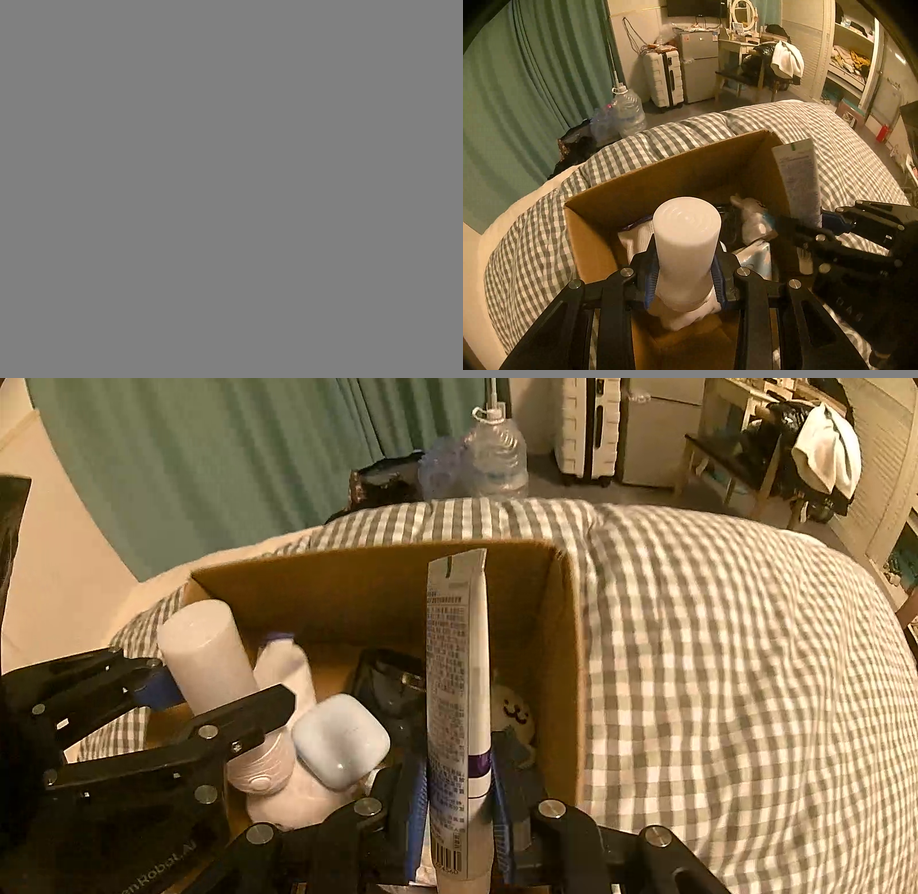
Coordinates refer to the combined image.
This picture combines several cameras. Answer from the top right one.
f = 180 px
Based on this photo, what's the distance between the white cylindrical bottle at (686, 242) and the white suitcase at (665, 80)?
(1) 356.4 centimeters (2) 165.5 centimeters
2
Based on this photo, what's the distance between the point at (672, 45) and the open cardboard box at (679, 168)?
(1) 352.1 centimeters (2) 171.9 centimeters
2
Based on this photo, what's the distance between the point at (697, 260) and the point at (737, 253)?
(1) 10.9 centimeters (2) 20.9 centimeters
1
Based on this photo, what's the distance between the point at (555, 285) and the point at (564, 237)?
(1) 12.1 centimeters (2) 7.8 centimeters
2
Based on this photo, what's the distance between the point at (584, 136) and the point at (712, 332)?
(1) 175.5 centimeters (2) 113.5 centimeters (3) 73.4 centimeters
1
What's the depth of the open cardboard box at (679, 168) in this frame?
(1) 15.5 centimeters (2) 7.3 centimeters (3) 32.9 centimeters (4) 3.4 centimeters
1
